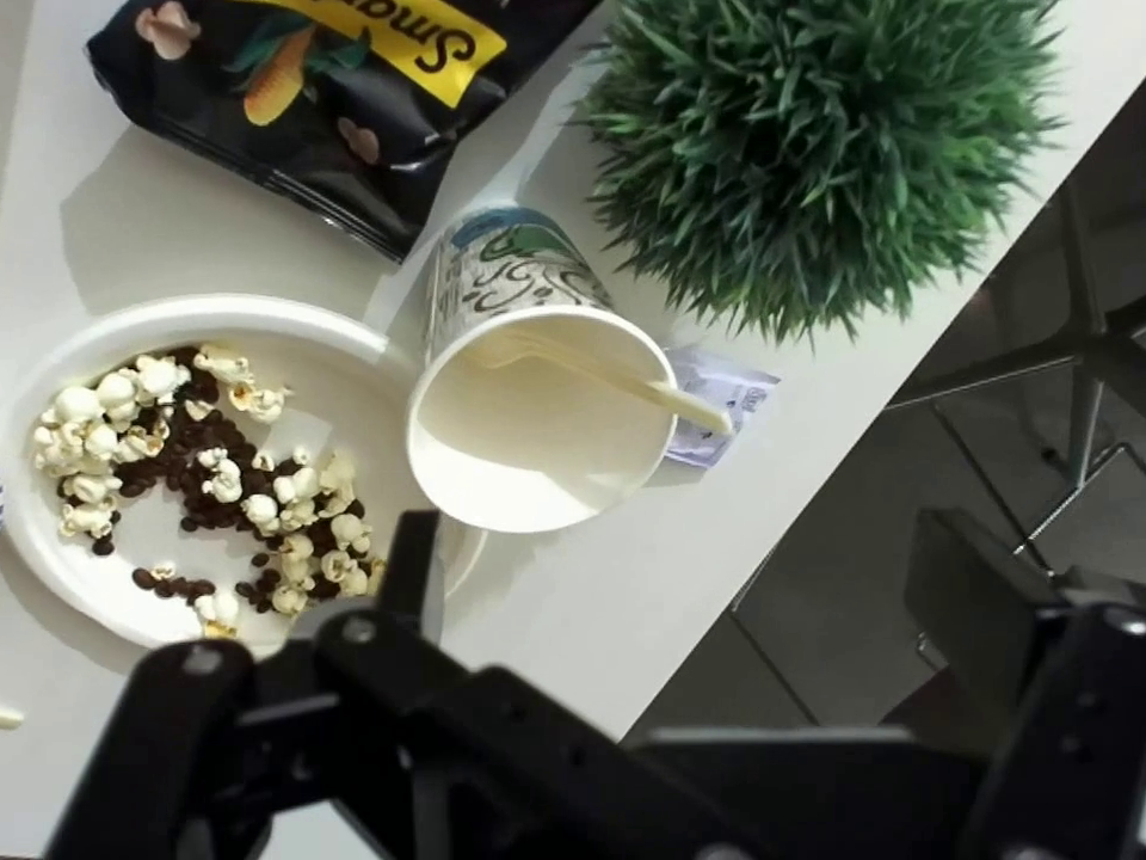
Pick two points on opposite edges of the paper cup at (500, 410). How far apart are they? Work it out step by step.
Physical size ≈ 8.4 cm
Opposite edges: (419, 483), (614, 309)
Apparent size = √((614 − 419)² + (483 − 309)²) = 261 px
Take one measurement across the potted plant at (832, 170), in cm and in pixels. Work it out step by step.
Physical size ≈ 11.8 cm
Opposite edges: (599, 170), (1024, 170)
Apparent size = 1024 − 599 = 425 px
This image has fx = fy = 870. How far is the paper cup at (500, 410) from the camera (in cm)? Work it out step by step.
Distance = focal length × physical size / apparent size = 870 × 8.4 / 261 = 28.0 cm
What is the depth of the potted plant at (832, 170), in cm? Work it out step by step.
Distance = focal length × physical size / apparent size = 870 × 11.8 / 425 = 24.2 cm
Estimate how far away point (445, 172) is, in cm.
33.6
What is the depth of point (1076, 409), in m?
1.36
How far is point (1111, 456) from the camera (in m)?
1.43
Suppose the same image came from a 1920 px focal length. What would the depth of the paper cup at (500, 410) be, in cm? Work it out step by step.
Distance = focal length × physical size / apparent size = 1920 × 8.4 / 261 = 61.8 cm
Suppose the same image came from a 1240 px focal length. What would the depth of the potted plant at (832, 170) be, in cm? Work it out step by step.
Distance = focal length × physical size / apparent size = 1240 × 11.8 / 425 = 34.4 cm
